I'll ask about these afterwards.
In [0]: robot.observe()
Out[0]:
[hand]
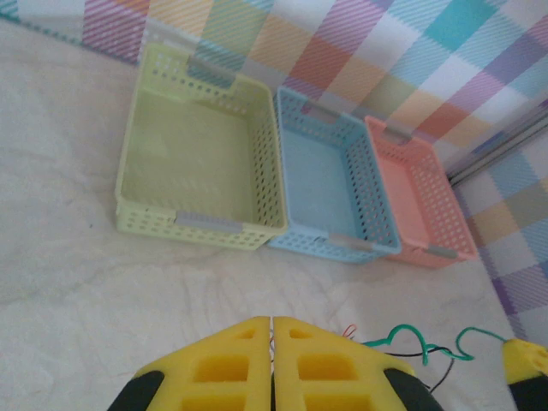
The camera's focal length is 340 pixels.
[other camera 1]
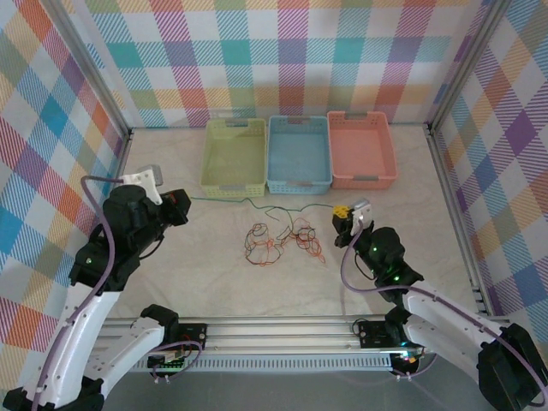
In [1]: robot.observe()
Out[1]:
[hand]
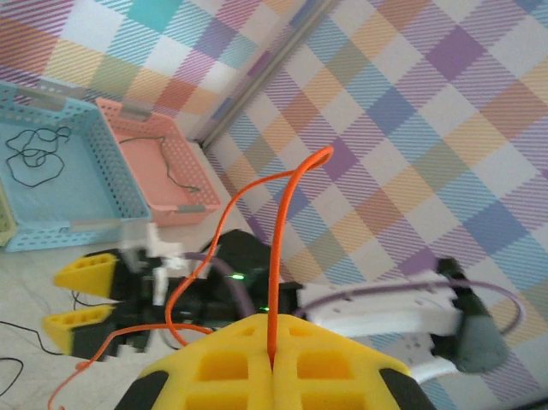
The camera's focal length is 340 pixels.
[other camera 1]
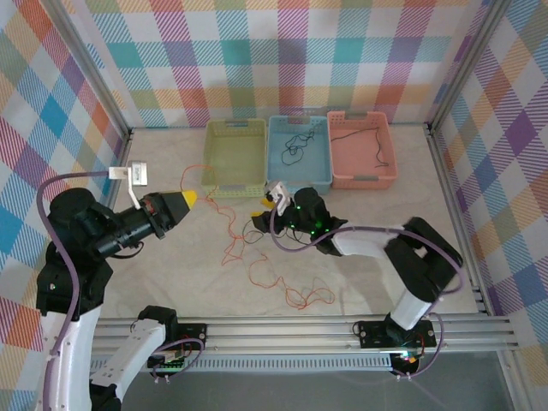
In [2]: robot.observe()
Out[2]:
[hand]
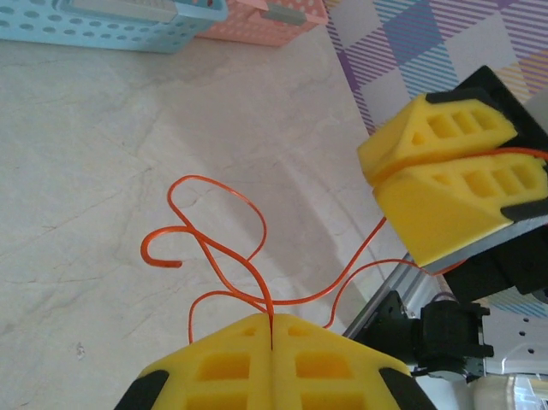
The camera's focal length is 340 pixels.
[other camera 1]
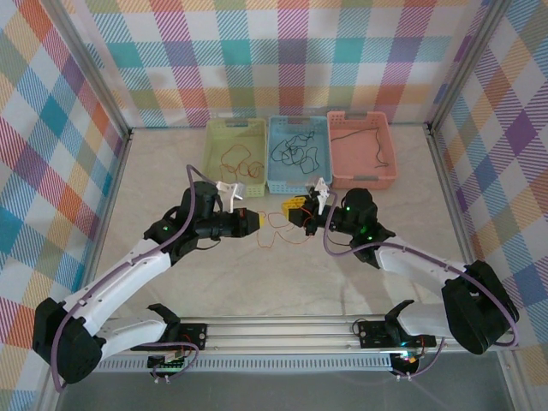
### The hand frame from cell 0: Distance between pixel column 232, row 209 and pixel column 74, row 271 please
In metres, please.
about 0.222 m

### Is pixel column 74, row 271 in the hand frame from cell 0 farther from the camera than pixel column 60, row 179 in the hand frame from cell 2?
yes

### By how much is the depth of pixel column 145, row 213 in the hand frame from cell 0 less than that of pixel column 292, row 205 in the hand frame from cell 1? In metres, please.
0.611 m

